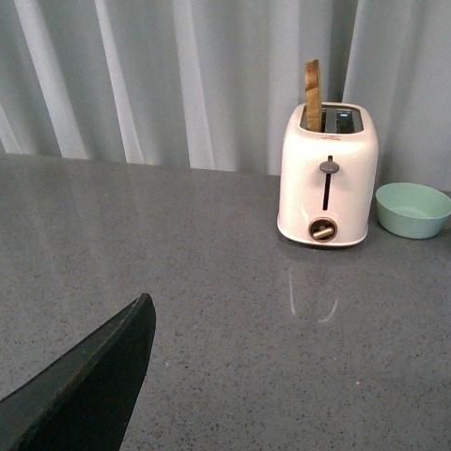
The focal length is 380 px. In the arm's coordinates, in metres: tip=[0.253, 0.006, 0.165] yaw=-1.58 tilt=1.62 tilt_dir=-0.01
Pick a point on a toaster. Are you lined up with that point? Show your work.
Toaster: pixel (328, 175)
Where the gripper would land if it went straight down: below the picture
Gap right in the picture ~ 0.070 m
Gap up in the picture ~ 0.370 m
Picture right, in the arm's axes = (cos(yaw), sin(yaw)) = (cos(-1.58), sin(-1.58)) = (-0.009, -1.000)
Picture up, in the arm's axes = (-sin(yaw), cos(yaw)) = (1.000, -0.009)
Move = gap right * picture right + gap up * picture up = 0.070 * (-0.009, -1.000) + 0.370 * (1.000, -0.009) = (0.369, -0.073) m
New position = tip + move = (0.253, 0.006) + (0.369, -0.073) = (0.622, -0.067) m
Length of the move = sqrt(0.369**2 + (-0.073)**2) = 0.376 m
Lined up (within 0.02 m)? 0.376 >= 0.02, so no
